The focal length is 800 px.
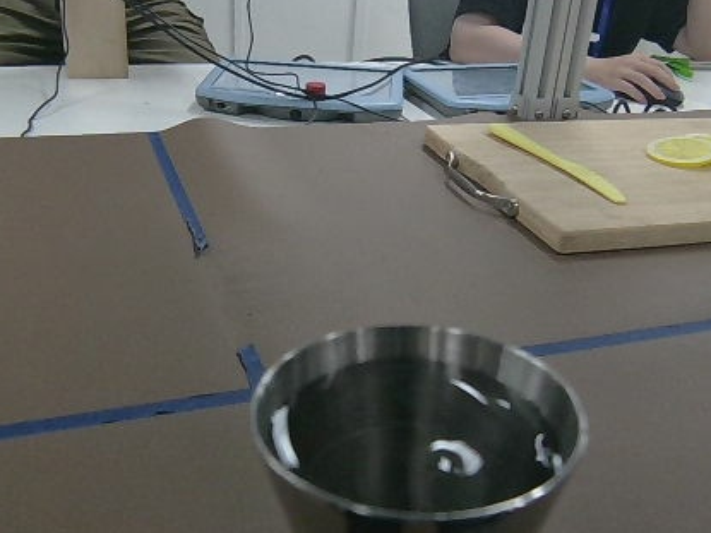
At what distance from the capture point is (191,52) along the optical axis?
60.37 inches

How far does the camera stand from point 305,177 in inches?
25.04

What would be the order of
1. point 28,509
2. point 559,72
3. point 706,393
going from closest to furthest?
1. point 28,509
2. point 706,393
3. point 559,72

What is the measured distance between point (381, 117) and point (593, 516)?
84.2 cm

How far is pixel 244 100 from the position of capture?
110.4 cm

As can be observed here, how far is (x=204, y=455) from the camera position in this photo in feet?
1.109

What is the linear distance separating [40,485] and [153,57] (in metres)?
1.334

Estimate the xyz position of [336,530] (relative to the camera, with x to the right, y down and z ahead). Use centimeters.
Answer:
(-0.2, 3.5, 10.5)

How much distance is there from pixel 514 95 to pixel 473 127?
112 mm

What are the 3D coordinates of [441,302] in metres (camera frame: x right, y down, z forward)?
(0.050, 0.021, 0.469)

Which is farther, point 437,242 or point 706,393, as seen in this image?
point 437,242

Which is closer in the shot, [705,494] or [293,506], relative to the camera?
[293,506]

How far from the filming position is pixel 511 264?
52.0 centimetres

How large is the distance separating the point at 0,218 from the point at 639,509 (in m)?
0.427

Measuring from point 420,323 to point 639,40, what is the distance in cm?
147.3

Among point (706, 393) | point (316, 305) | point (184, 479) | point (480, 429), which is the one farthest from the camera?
point (316, 305)

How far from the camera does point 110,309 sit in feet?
1.433

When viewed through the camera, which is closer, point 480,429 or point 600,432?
point 480,429

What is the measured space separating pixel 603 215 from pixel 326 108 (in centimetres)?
60.2

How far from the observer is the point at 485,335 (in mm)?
440

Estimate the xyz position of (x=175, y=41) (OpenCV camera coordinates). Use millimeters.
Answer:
(-349, -436, 1529)

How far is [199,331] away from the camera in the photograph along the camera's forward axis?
1.385 ft

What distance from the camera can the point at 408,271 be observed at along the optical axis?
0.502 m
